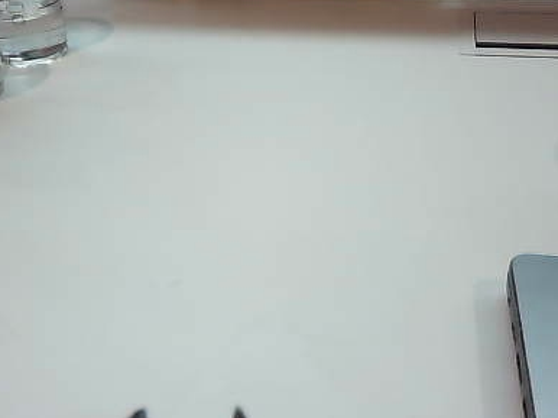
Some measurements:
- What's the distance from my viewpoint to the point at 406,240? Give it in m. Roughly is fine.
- Maybe 0.35 m.
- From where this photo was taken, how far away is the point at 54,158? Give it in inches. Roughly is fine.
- About 17 in from the camera.
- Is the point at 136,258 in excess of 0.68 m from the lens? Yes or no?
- No
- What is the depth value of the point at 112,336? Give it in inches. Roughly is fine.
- The point at 112,336 sits about 12 in away.
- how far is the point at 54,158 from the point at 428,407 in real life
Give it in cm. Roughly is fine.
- Best guess: 29 cm.
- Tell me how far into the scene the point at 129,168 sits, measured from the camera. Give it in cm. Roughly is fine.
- It's about 42 cm away.
